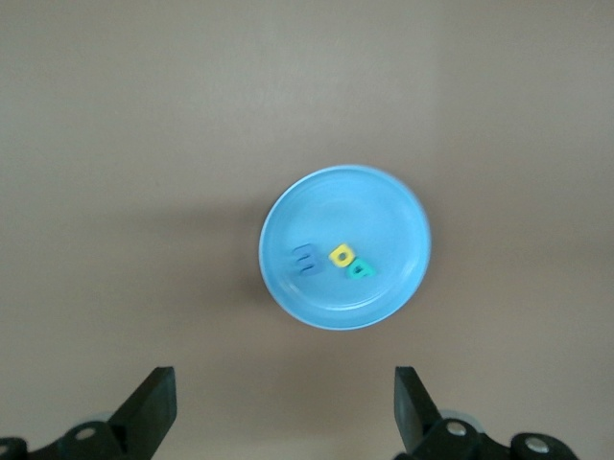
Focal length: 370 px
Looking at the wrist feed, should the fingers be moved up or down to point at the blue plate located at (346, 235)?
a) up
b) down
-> a
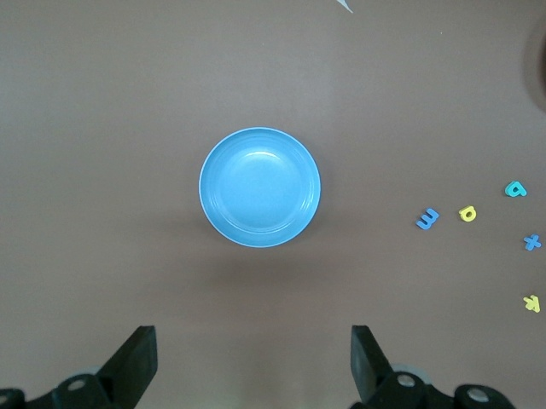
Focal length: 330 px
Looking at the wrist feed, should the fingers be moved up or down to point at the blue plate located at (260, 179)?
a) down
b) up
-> b
